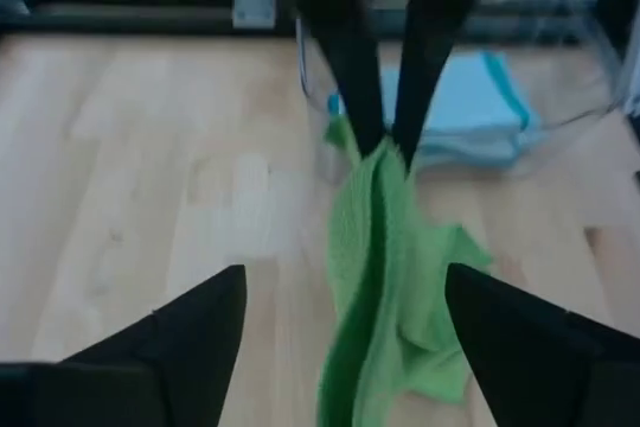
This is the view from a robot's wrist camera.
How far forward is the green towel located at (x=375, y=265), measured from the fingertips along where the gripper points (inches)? 0.5 inches
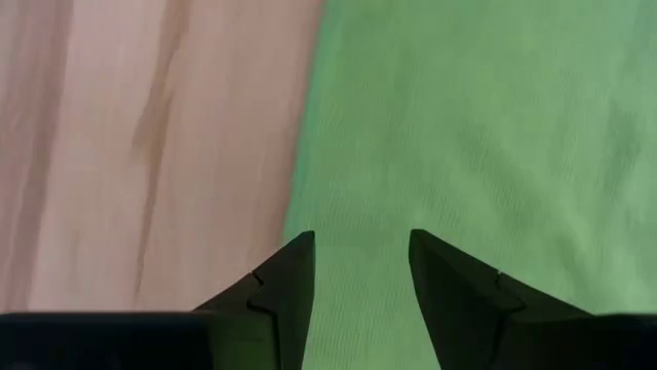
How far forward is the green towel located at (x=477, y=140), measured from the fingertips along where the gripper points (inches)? 2.6 inches
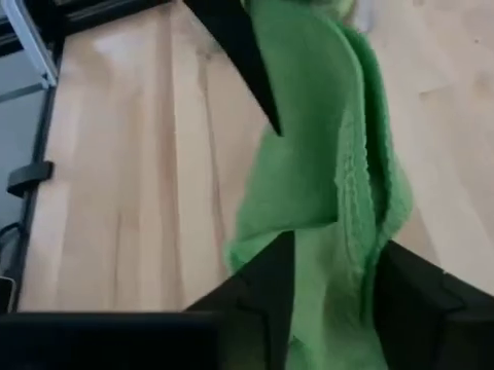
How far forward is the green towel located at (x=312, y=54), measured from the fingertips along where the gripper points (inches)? 1.1 inches
